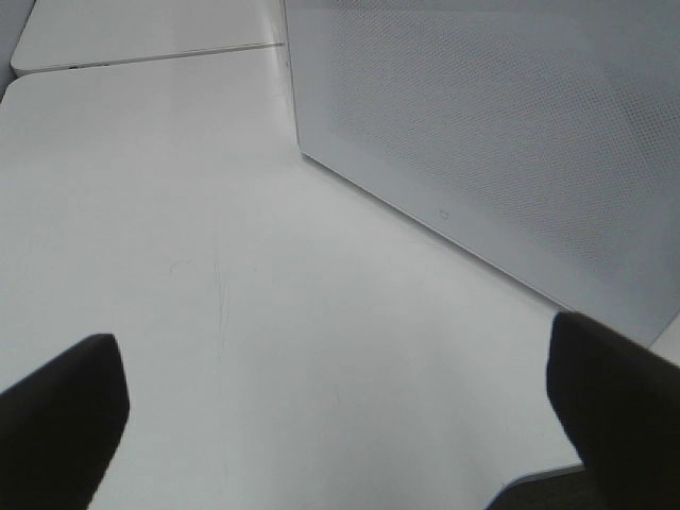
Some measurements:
What's the depth of pixel [430, 342] in this frame? Answer in centimetres.
40.2 cm
What's the camera's distance to pixel [357, 169]? Answer in centimetres.
49.3 cm
Quick one: how much further out is pixel [136, 46] than pixel [303, 378]? Answer in centimetres.
32.0 cm
